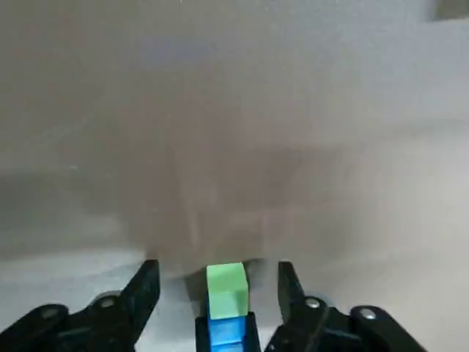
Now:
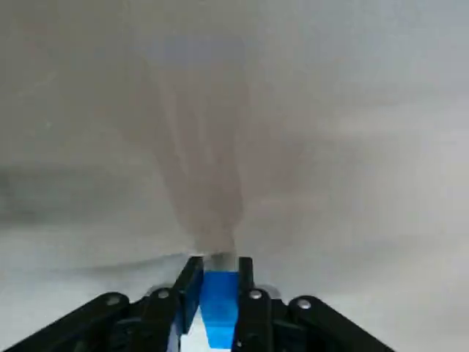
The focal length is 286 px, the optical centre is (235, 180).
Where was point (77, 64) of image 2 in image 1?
[113, 112]
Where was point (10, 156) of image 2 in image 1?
[33, 200]
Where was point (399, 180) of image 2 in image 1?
[409, 221]
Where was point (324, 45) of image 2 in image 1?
[350, 100]
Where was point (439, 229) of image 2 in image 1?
[443, 266]
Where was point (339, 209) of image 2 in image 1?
[354, 248]
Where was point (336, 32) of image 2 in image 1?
[362, 89]
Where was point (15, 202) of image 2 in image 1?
[32, 246]
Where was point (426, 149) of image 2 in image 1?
[434, 193]
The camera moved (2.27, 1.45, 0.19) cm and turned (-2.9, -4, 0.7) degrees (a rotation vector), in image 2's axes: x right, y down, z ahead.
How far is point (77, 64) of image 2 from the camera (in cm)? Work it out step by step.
Match in image 1: (113, 112)
Lens distortion: small
With the camera's turn undone = (113, 112) rotated by (2.9, 4, -0.7) degrees = (134, 100)
Disparity in x = 134 - 77 = 57 px
Pixels from centre = 134 - 235 = -101 px
Depth = (focal length × move right - pixels from centre × move ahead) / disparity = (286 × 2.27 - (-101) × 0.19) / 57 = (649.22 - (-19.19)) / 57 = 668.41 / 57 = 11.7 cm
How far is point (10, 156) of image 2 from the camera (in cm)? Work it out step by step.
Match in image 1: (33, 200)
Lens distortion: small
With the camera's turn undone = (33, 200) rotated by (2.9, 4, -0.7) degrees = (62, 187)
Disparity in x = 62 - 10 = 52 px
Pixels from centre = 62 - 235 = -173 px
Depth = (focal length × move right - pixels from centre × move ahead) / disparity = (286 × 2.27 - (-173) × 0.19) / 52 = (649.22 - (-32.87)) / 52 = 682.09 / 52 = 13.1 cm
